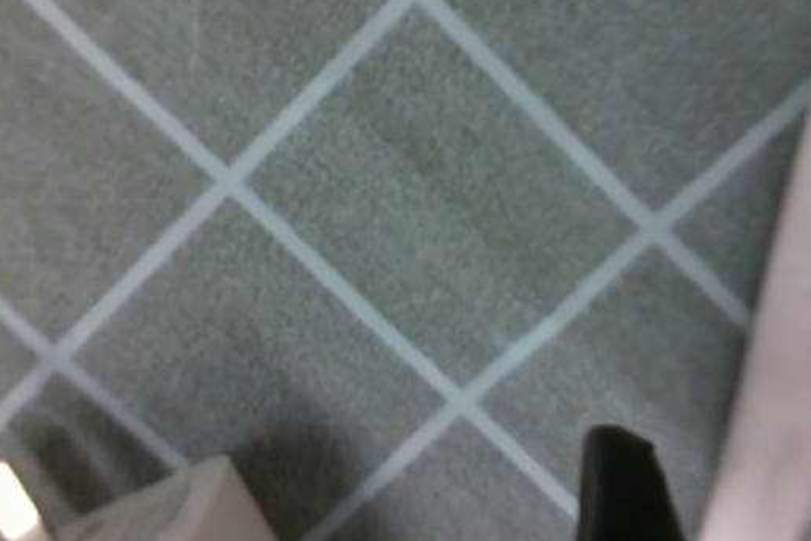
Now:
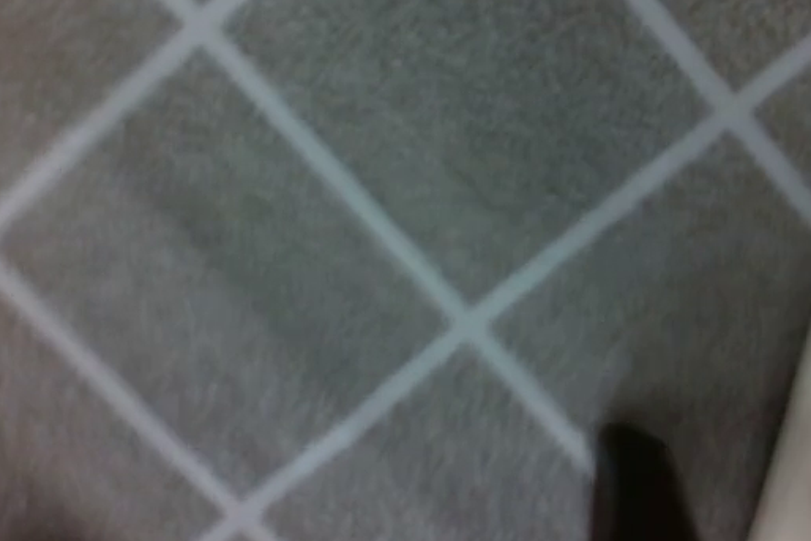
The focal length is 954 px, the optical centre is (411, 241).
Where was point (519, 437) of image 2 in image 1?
[698, 323]
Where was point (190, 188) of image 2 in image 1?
[411, 124]
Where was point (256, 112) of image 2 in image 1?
[465, 56]
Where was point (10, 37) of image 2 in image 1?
[260, 6]
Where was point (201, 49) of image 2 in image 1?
[415, 6]
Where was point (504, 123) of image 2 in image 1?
[676, 51]
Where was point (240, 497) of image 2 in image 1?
[461, 385]
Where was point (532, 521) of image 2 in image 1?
[711, 395]
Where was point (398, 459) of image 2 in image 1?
[592, 347]
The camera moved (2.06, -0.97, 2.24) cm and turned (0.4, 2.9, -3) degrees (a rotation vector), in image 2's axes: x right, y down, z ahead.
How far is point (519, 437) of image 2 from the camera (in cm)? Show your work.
Match in image 1: (698, 323)
Lens distortion: small
Corrected for the turn = (698, 323) rotated by (-0.4, -2.9, 3) degrees = (642, 342)
Parallax in x = 642 - 519 = 123 px
Pixels from centre = 642 - 411 = 231 px
Depth = (focal length · move right - pixels from centre · move ahead) / parallax = (954 · 2.06 - 231 · 2.24) / 123 = (1965.24 - 517.44) / 123 = 1447.8 / 123 = 11.8 cm
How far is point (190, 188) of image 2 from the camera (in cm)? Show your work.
Match in image 1: (411, 124)
Lens distortion: small
Corrected for the turn = (411, 124) rotated by (-0.4, -2.9, 3) degrees = (369, 130)
Parallax in x = 369 - 190 = 179 px
Pixels from centre = 369 - 411 = -42 px
Depth = (focal length · move right - pixels from centre · move ahead) / parallax = (954 · 2.06 - (-42) · 2.24) / 179 = (1965.24 - (-94.08)) / 179 = 2059.32 / 179 = 11.5 cm
